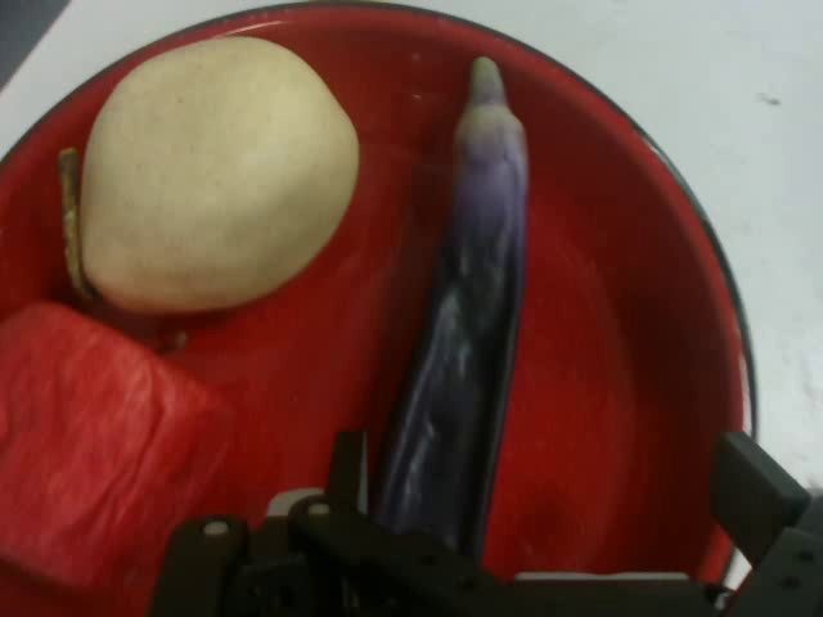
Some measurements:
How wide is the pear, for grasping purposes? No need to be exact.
About 86 mm.

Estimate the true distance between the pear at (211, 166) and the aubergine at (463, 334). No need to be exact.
About 87 mm.

